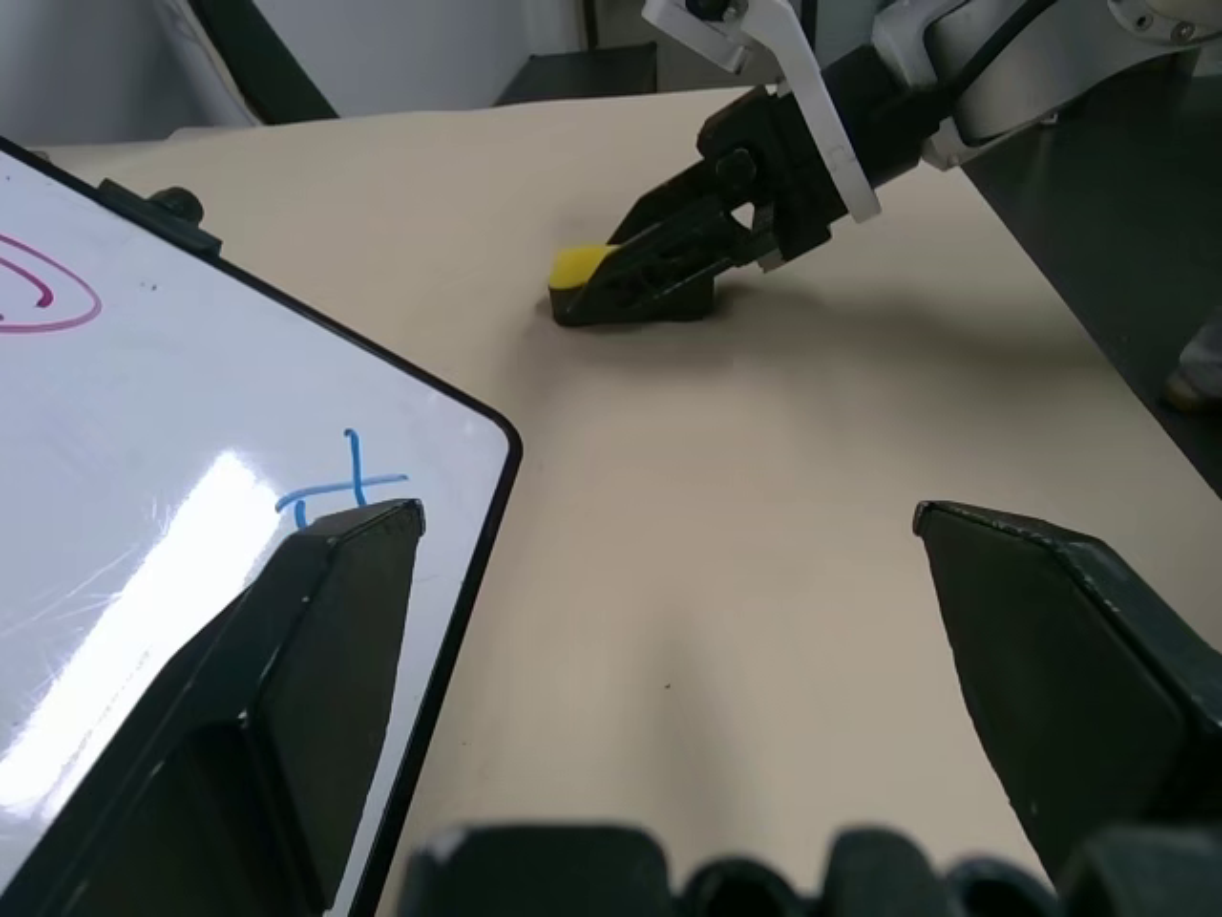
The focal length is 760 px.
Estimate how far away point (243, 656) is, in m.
0.062
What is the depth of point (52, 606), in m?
0.146
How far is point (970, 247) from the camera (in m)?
0.362
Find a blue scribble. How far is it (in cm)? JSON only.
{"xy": [358, 482], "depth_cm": 20.8}
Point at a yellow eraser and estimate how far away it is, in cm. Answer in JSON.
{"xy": [575, 266], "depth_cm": 32.9}
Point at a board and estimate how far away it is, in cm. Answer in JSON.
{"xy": [188, 411], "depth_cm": 19.2}
